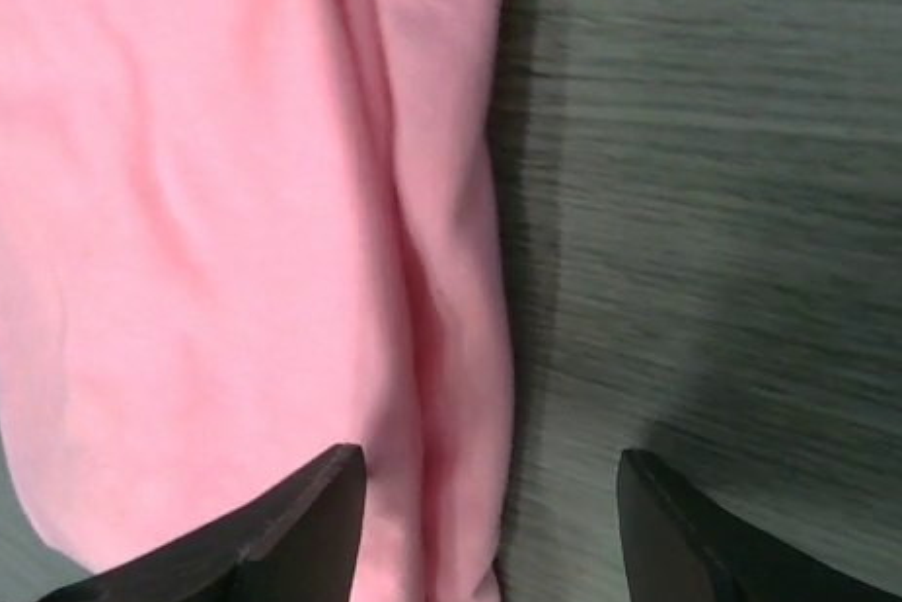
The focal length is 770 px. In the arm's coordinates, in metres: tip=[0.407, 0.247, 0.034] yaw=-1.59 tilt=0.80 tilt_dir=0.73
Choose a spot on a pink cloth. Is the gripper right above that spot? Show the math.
Pink cloth: at (201, 119)
Where the gripper would land: (519, 446)
Error right in the picture ≈ -0.058 m
Error up in the picture ≈ 0.064 m
Picture right, in the arm's axes = (cos(yaw), sin(yaw)) = (cos(-1.59), sin(-1.59)) = (-0.019, -1.000)
Picture up, in the arm's axes = (-sin(yaw), cos(yaw)) = (1.000, -0.019)
Move = error right * picture right + error up * picture up = -0.058 * (-0.019, -1.000) + 0.064 * (1.000, -0.019) = (0.065, 0.057) m
New position = tip + move = (0.407, 0.247) + (0.065, 0.057) = (0.472, 0.304) m
Length of the move = sqrt(0.065^2 + 0.057^2) = 0.086 m
Lined up (within 0.02 m)? 0.086 >= 0.02, so no
